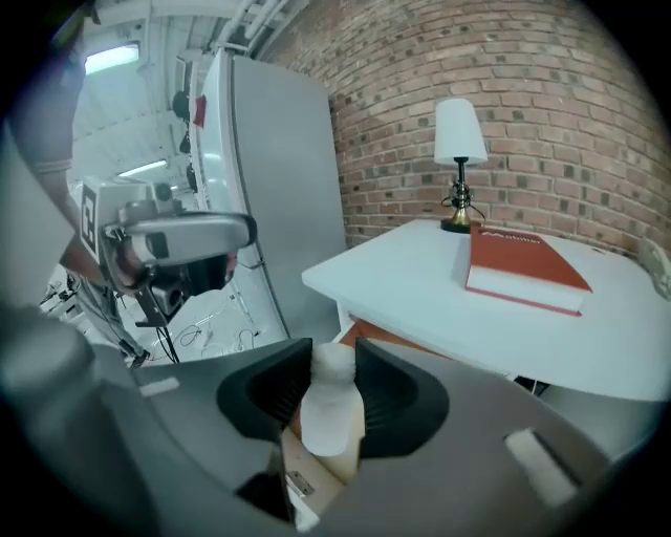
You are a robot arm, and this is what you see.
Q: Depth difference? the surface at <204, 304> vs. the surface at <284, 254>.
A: 24.5 in.
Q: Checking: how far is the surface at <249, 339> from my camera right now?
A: 36.4 in.
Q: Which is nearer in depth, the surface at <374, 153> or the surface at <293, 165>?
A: The surface at <293, 165>.
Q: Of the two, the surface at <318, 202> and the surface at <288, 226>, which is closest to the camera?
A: The surface at <288, 226>.
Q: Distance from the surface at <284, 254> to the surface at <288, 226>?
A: 4.5 in.
